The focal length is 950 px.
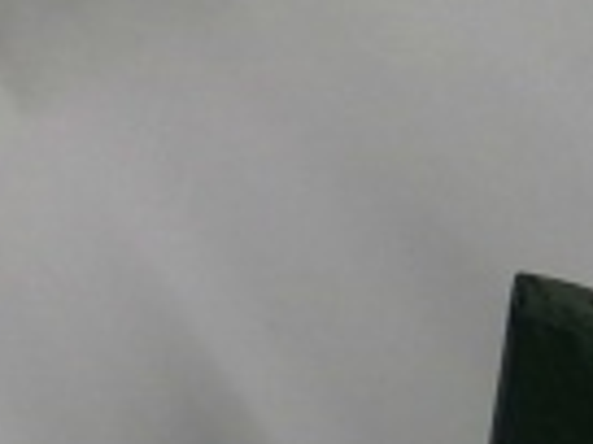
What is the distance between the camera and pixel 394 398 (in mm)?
173

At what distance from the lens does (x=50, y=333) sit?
182 mm

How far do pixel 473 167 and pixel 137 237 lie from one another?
0.07m

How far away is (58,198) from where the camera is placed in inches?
7.84

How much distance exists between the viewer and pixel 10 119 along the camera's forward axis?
0.21m

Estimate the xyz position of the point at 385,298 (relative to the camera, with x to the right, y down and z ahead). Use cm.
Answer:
(1.6, 1.5, 18.4)

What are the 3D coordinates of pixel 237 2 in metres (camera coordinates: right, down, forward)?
(-0.015, -0.052, 0.228)

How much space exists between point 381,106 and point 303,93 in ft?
0.06

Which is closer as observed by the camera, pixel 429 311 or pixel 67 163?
pixel 429 311

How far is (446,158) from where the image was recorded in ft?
0.66

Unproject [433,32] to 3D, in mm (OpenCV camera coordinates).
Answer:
(30, -42, 220)

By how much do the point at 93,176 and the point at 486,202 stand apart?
0.08m

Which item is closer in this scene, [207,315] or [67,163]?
[207,315]

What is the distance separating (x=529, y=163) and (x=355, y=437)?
0.07 m

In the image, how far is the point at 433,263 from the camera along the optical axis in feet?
0.62

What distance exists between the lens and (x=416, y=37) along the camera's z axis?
0.22 meters

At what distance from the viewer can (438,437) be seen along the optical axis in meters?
0.17

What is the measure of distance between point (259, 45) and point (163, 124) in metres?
0.03

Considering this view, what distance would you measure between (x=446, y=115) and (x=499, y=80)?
1.4 cm

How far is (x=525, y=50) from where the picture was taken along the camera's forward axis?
8.50 inches
